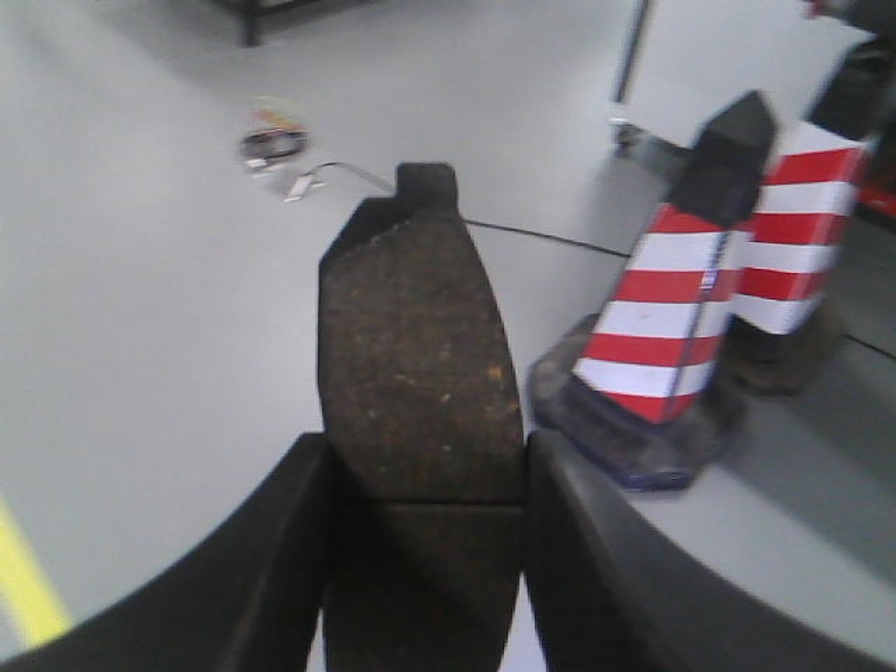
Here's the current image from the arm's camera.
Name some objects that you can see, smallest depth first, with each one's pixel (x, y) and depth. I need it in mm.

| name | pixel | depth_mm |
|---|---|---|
| red white striped post | [634, 387] | 1248 |
| red white striped post | [783, 328] | 1427 |

